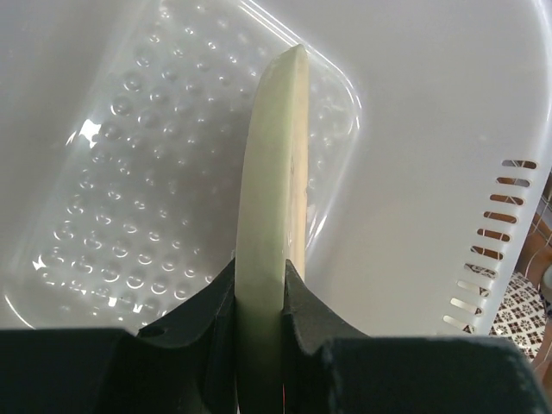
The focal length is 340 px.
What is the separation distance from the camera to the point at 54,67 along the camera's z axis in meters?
0.201

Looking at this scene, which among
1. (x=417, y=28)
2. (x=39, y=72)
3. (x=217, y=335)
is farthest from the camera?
(x=417, y=28)

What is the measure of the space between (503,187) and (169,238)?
0.229m

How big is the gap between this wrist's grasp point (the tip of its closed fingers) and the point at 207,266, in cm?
13.0

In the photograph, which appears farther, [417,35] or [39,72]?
[417,35]

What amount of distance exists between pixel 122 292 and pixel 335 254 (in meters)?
0.171

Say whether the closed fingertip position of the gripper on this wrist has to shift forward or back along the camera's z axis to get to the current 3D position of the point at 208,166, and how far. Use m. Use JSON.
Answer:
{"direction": "forward", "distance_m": 0.108}

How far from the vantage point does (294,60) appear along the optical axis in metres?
0.117

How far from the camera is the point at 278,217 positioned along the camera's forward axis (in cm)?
9.4

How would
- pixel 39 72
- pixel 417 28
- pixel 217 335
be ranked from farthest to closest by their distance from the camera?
pixel 417 28 > pixel 39 72 > pixel 217 335

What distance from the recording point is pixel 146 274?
24.6 cm

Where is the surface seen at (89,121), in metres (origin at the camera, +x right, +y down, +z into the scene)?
(-0.125, -0.057, 0.216)

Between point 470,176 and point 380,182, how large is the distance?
0.237 feet

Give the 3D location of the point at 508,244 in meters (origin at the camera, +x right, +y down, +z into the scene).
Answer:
(0.136, 0.021, 0.199)

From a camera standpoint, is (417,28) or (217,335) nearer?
(217,335)

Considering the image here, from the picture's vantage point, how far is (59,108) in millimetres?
206

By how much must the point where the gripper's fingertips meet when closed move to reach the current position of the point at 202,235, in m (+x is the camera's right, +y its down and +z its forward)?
(-0.053, -0.004, 0.113)

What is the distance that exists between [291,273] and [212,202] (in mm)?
155

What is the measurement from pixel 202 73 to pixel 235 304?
19.9cm

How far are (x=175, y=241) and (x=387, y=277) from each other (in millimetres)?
161

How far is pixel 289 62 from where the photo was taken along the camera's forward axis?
11.5 centimetres

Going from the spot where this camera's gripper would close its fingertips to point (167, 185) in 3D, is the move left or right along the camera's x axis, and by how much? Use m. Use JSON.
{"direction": "left", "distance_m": 0.075}

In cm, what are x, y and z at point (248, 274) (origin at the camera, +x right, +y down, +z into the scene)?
(-0.9, 1.8, 9.3)

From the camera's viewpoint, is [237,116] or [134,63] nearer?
[134,63]

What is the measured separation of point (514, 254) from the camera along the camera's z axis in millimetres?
201

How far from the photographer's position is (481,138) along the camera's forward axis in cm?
22.3

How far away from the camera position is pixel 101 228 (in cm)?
22.9
